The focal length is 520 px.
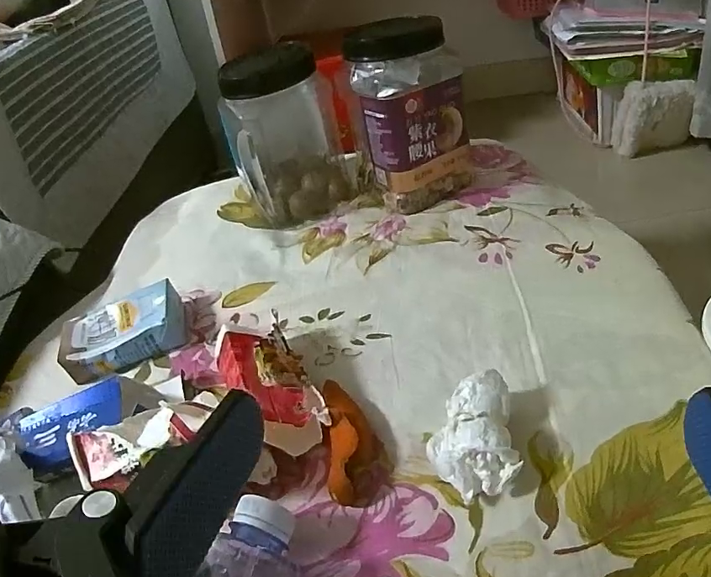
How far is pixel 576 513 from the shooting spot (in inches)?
9.18

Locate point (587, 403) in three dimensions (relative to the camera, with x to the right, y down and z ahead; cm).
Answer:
(13.4, 7.1, 28.0)

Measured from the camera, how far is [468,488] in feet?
0.821

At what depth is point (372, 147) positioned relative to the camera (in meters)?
0.456

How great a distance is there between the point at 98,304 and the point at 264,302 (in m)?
0.226

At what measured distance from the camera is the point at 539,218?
1.385ft

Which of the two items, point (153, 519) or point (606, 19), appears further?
point (606, 19)

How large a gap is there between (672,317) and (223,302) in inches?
13.95

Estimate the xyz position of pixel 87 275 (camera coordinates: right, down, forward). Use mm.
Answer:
(-413, -13, 715)

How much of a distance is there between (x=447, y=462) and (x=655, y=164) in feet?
2.953

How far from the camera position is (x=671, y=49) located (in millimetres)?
780

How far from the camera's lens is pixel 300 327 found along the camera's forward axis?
1.309 ft

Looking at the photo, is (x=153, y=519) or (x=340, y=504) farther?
(x=340, y=504)

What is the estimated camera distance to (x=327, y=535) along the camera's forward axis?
0.869ft

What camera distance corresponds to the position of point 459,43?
3.985 feet

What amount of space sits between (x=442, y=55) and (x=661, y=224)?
0.562 meters

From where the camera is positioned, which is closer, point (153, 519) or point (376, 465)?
point (153, 519)

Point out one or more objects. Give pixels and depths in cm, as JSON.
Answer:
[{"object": "crumpled white tissue", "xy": [477, 443], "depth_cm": 24.8}, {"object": "floral-covered table", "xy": [444, 275], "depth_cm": 40.0}]
